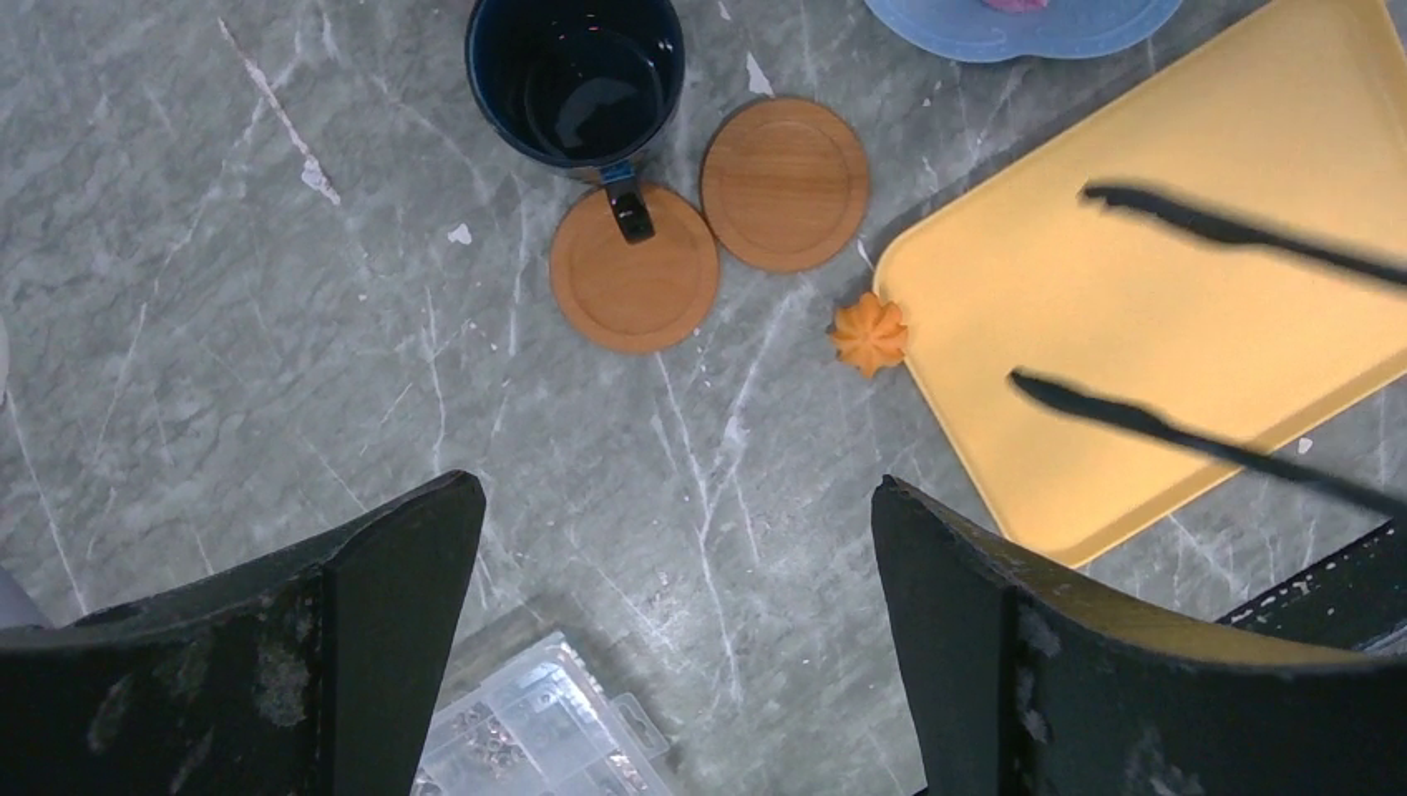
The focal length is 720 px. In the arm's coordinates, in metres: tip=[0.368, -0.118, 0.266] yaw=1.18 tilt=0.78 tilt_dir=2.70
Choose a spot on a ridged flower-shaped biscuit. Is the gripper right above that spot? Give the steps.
Ridged flower-shaped biscuit: at (871, 332)
Where the gripper would land: (671, 382)
Gap right in the picture ≈ 0.106 m
Gap up in the picture ≈ 0.030 m
Picture right, in the arm's axes = (cos(yaw), sin(yaw)) = (cos(1.18), sin(1.18)) = (0.381, 0.925)
Picture up, in the arm's axes = (-sin(yaw), cos(yaw)) = (-0.925, 0.381)
Move = gap right × picture right + gap up × picture up = 0.106 × (0.381, 0.925) + 0.030 × (-0.925, 0.381) = (0.013, 0.109) m
Target = tip + move = (0.368, -0.118) + (0.013, 0.109) = (0.381, -0.009) m
Distance to move = √(0.013² + 0.109²) = 0.110 m
Lined up (within 0.02 m)? 0.110 ≥ 0.02, so no
